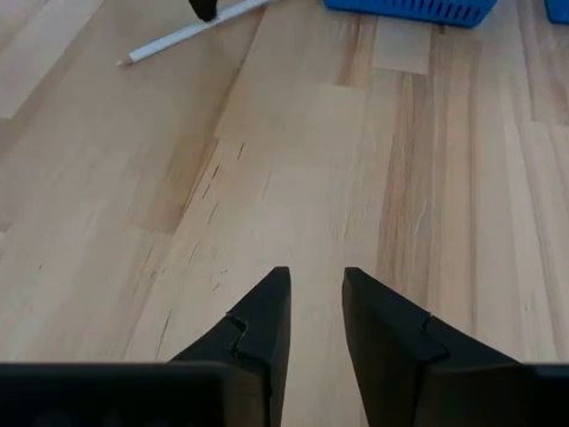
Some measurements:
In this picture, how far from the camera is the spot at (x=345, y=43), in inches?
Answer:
11.7 in.
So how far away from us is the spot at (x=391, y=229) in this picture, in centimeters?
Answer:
21.5 cm.
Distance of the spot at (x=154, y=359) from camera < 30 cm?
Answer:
Yes.
